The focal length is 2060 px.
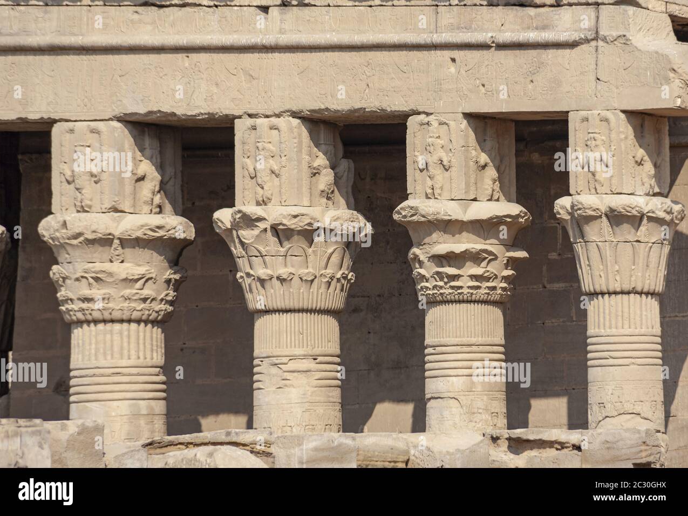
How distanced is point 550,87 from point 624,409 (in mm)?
3421

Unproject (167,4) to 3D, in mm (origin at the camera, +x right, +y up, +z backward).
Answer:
(-1913, 2746, -22358)

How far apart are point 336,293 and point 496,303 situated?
173 cm

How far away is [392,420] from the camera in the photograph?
2475cm

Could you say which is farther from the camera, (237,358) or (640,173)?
(237,358)

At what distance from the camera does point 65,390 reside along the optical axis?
25.6 meters

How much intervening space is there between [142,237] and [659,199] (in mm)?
5561

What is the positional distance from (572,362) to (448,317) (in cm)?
286

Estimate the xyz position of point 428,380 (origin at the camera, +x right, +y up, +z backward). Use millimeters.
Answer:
(897, -1303, -21985)

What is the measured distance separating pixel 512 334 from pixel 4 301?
20.4 ft

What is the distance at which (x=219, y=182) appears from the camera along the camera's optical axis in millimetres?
25530

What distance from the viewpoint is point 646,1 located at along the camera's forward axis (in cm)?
2175

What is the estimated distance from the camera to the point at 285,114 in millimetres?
22031

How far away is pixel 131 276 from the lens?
73.5 ft

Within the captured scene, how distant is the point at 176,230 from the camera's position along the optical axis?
22.6m

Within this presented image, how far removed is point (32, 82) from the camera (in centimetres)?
2256

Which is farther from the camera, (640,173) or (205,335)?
(205,335)

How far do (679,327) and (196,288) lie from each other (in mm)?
5987

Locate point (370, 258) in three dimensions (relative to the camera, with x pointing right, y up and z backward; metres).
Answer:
(0.33, -0.01, -25.08)
